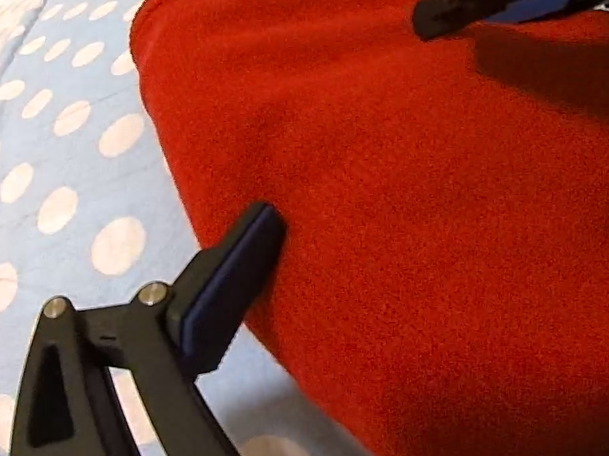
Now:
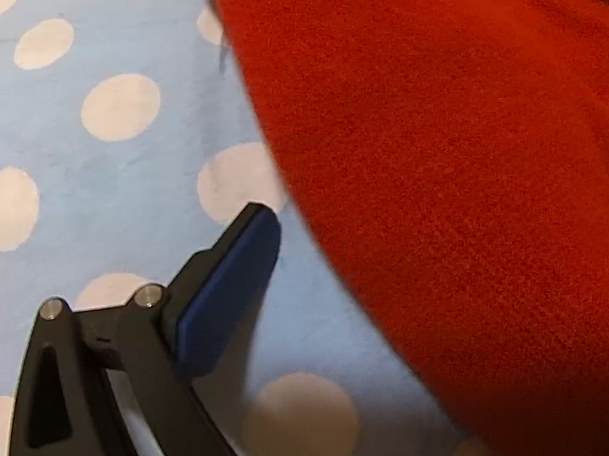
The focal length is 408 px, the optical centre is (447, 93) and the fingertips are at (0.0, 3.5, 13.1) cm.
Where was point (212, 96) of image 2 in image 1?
[179, 223]
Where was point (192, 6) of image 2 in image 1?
[157, 150]
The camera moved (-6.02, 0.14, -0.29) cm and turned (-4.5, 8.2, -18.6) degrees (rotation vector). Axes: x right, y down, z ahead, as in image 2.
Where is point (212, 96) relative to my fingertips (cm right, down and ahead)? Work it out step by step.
In image 1: (179, 223)
Lens distortion: too large to triangulate
Depth: about 12.8 cm
Right of the camera: about -8.3 cm
Down from the camera: about 0.1 cm
From the fingertips = (right, down, depth) - fingertips = (-8.3, 0.1, 12.8) - (0.0, 3.5, 13.1) = (-8.3, -3.4, -0.3) cm
Between the fingers? no
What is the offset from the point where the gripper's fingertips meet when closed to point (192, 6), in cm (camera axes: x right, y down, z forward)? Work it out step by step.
In image 1: (157, 150)
Lens distortion: too large to triangulate
Depth: about 14.8 cm
Right of the camera: about -11.0 cm
Down from the camera: about -3.7 cm
From the fingertips = (right, down, depth) - fingertips = (-11.0, -3.7, 14.8) - (0.0, 3.5, 13.1) = (-11.0, -7.2, 1.7) cm
Between the fingers? no
